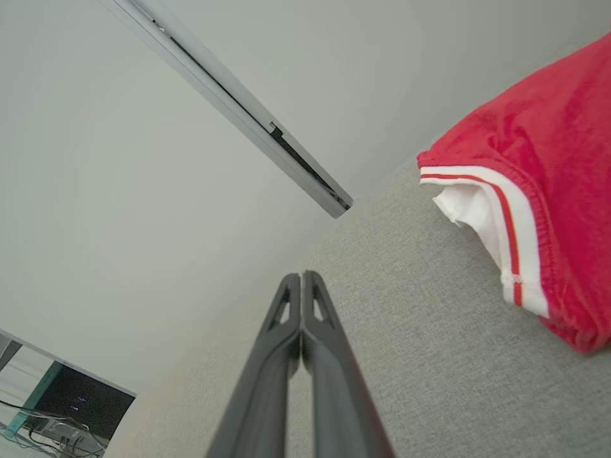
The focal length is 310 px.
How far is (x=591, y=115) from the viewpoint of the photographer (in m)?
0.162

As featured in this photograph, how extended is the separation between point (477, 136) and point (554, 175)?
0.206ft

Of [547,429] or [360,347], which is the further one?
[360,347]

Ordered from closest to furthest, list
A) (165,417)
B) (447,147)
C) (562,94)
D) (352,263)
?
1. (562,94)
2. (447,147)
3. (352,263)
4. (165,417)

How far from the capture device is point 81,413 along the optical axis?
139.2 cm

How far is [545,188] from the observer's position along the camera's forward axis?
16.2cm

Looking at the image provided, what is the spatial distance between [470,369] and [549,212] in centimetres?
9.4

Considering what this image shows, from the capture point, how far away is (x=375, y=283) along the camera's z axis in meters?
0.281

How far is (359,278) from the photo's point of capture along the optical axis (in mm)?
305

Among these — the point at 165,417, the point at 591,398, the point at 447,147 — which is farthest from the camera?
the point at 165,417

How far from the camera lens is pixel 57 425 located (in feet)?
4.289

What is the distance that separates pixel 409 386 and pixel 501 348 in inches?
2.32

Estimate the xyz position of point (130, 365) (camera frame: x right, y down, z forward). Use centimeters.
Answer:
(-51.3, 40.0, 89.7)

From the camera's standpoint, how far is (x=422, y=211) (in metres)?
0.302

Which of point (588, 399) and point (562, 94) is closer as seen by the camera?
point (588, 399)

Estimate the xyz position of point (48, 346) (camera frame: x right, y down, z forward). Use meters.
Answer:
(-0.736, 0.339, 0.860)

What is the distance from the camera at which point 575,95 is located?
171 millimetres

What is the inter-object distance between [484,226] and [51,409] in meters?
1.860

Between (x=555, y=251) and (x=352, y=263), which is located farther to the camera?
(x=352, y=263)

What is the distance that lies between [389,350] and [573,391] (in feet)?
0.343

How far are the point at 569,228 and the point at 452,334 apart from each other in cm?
8.8

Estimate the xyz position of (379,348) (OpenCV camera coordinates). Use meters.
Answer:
(0.053, 0.087, 0.231)

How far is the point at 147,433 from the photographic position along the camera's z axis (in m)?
0.471
